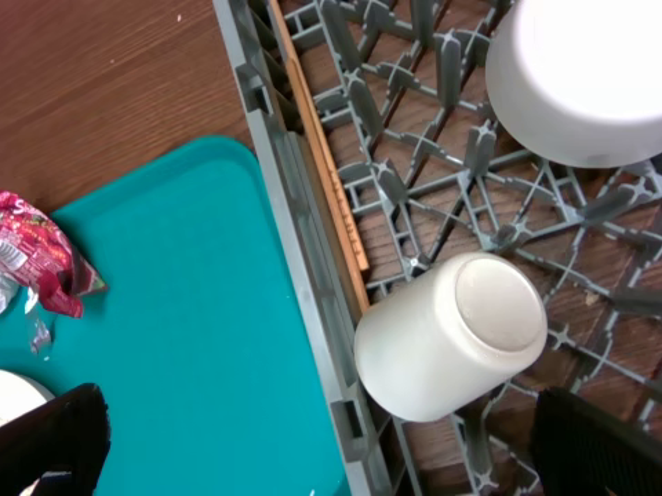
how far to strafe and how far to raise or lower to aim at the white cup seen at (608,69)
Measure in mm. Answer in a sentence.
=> To aim the arm at the white cup seen at (608,69), jog it 133 mm right and 60 mm up.
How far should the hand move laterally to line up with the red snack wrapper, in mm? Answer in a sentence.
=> Measured left/right from the fingertips, the red snack wrapper sits 248 mm left.
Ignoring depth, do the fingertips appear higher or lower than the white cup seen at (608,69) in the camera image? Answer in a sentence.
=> In the camera image, the fingertips appear lower than the white cup seen at (608,69).
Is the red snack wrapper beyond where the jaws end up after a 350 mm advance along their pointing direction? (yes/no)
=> No.
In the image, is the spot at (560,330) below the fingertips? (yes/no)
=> No.
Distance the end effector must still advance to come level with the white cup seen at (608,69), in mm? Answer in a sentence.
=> The forward offset of the white cup seen at (608,69) from the gripper's fingertips along the gripper's axis is 148 mm.
